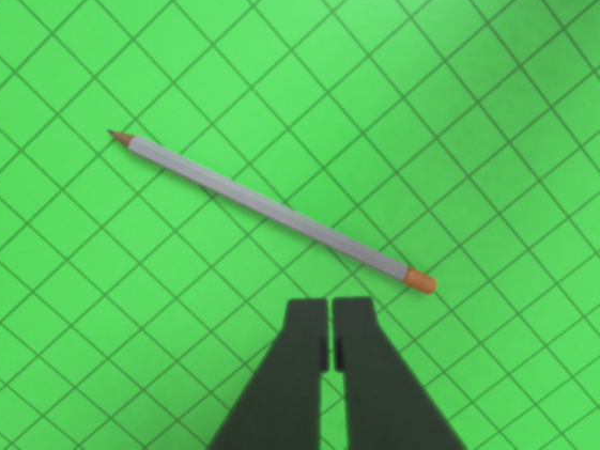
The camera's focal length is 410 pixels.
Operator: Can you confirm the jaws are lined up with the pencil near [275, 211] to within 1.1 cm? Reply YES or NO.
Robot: NO
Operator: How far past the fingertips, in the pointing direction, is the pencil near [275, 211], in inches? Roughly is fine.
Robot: 2 in
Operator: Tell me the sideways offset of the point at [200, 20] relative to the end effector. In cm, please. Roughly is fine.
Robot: left: 4 cm
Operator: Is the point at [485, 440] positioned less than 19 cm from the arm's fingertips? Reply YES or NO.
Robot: YES
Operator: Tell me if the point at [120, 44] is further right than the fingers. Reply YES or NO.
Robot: NO
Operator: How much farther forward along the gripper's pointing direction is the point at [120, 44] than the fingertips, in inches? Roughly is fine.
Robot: 2 in
